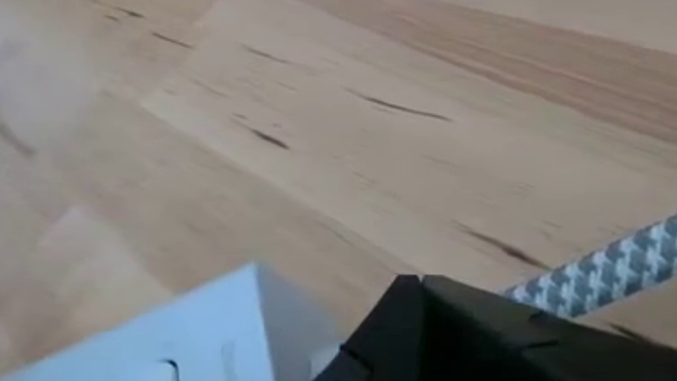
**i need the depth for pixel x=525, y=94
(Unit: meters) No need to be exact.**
About 0.16 meters from the camera.

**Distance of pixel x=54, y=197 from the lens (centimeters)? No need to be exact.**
Looks like 22 centimeters.

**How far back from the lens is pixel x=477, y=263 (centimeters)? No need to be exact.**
Approximately 14 centimeters.

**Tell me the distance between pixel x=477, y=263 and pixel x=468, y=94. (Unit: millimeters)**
roughly 57 millimeters

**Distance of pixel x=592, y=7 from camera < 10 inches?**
yes

